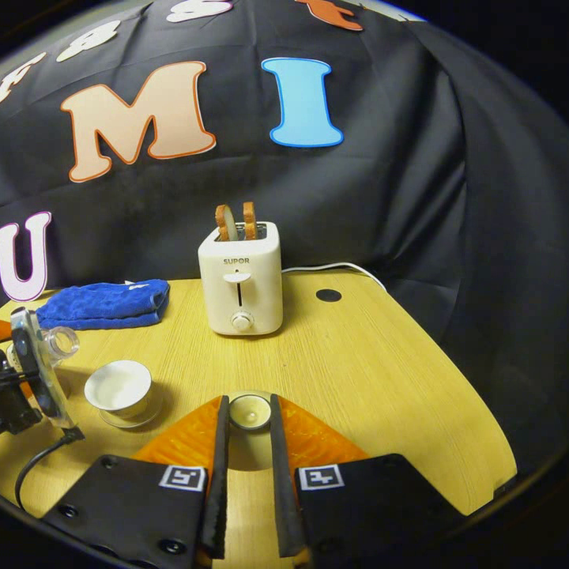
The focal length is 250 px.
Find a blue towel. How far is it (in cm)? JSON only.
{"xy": [101, 305], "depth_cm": 48.1}
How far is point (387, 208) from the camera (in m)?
0.51
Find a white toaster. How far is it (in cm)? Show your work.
Position in the image: (241, 263)
Edge pixels: (202, 280), (281, 277)
Size in pixels = sqrt((281 - 202)^2 + (280 - 277)^2) = 79 px
Actual size: about 11.4 cm
Distance from the camera = focal length * actual size / size in pixels = 250 * 11.4 / 79 = 36.1 cm
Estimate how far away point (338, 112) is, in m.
0.41
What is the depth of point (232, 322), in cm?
37.8
